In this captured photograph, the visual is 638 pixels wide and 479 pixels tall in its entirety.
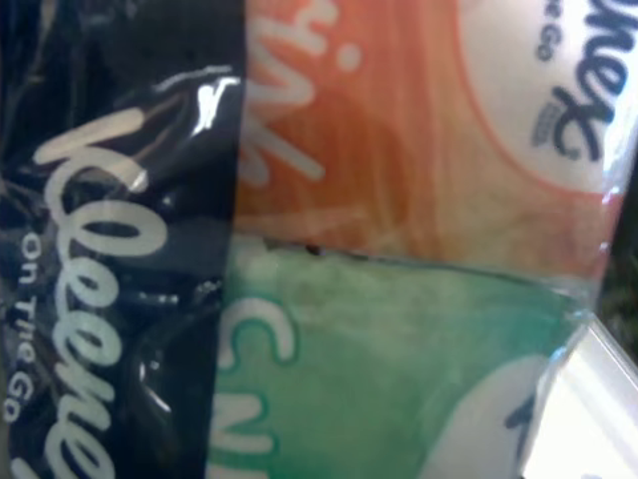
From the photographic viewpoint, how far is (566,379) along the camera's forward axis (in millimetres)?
345

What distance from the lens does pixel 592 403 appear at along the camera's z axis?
339 millimetres

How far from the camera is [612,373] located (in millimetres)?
337

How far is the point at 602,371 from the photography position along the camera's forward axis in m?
0.337
